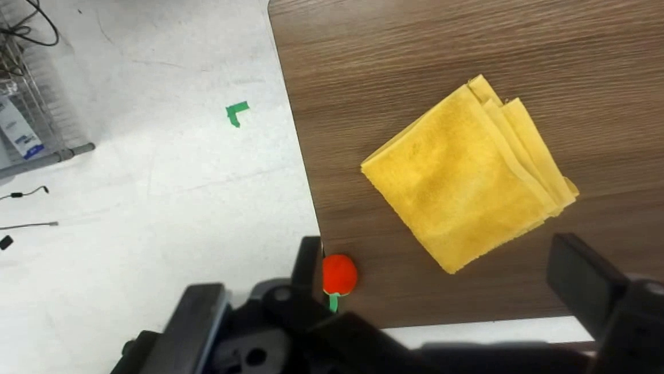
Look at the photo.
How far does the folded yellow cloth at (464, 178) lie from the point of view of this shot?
Its depth is about 495 millimetres.

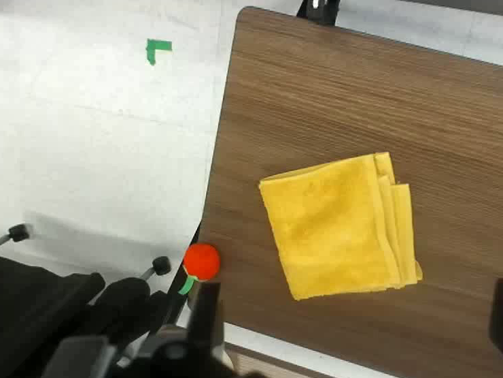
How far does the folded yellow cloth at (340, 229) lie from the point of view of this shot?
Its depth is about 669 millimetres.

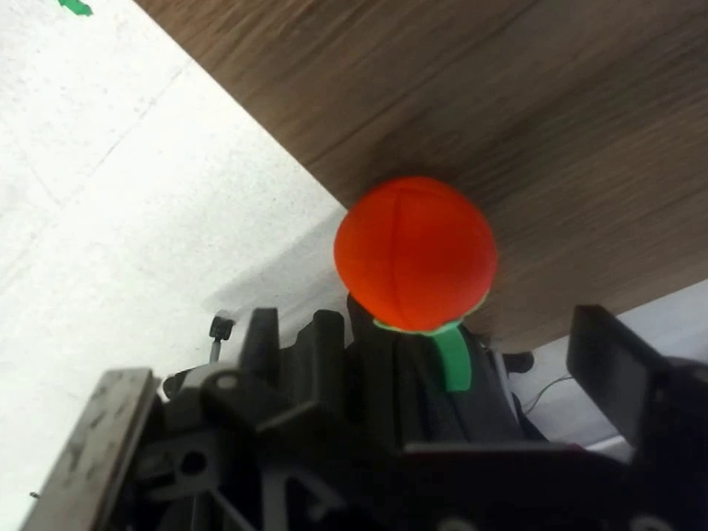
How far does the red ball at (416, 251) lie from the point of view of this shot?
Its depth is about 170 millimetres.

